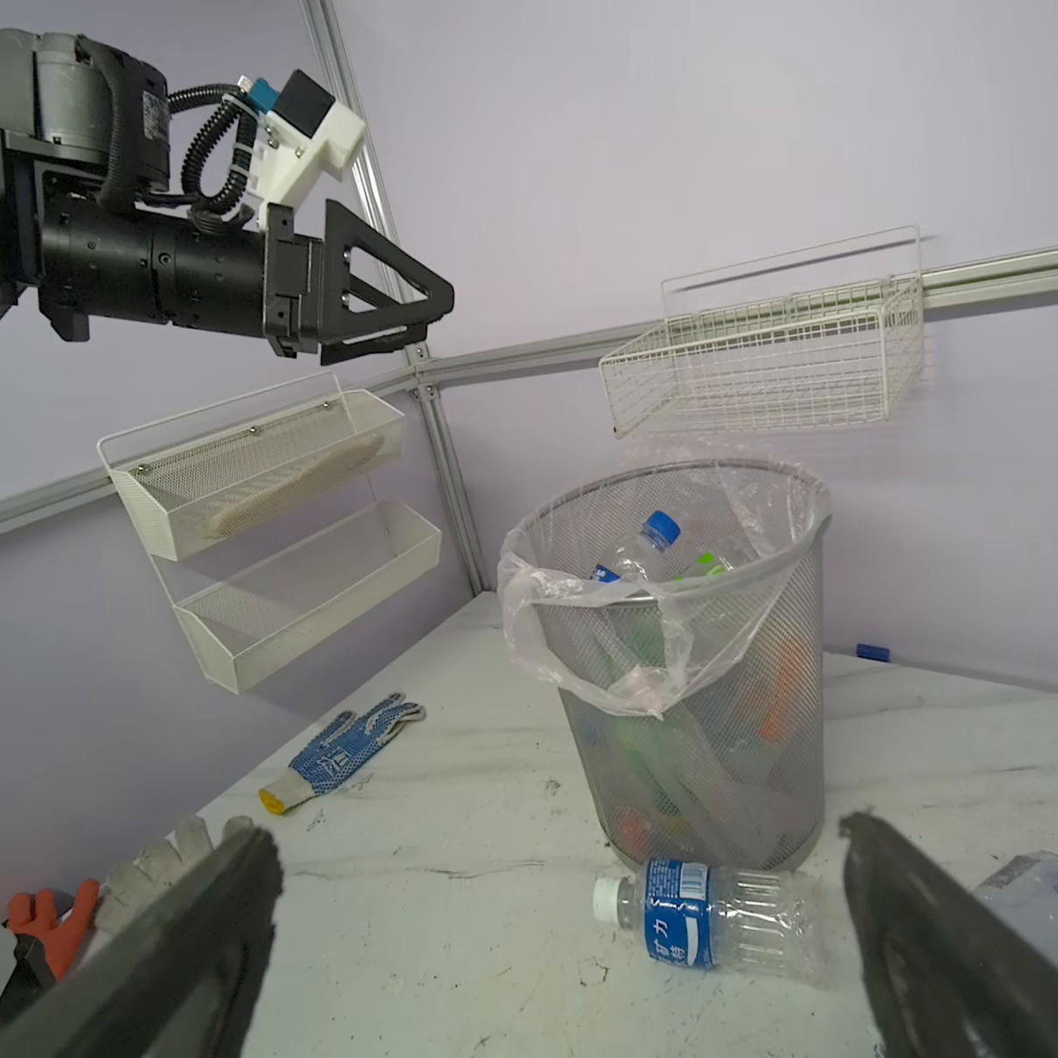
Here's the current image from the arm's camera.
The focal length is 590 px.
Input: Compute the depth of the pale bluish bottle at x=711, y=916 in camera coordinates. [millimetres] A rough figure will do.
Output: 421
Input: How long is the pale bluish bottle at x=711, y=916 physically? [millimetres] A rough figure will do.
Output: 165
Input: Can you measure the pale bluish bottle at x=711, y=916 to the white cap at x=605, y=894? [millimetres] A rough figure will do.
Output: 85
